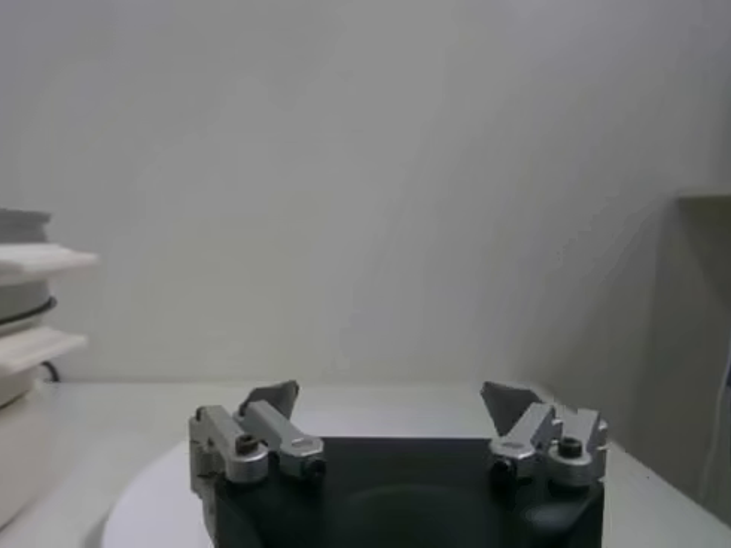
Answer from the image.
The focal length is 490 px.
Question: From where this photo was taken, how far away is pixel (277, 282)? Tell me briefly.
Answer: Close to 65.8 cm.

Question: farther from camera: pixel (715, 276) or pixel (140, 453)? Answer in a sentence.
Answer: Pixel (715, 276), it's more distant.

Question: From where this photo was taken, how far away is pixel (299, 146)? Answer in a sentence.
Answer: I'd estimate 64.4 cm.

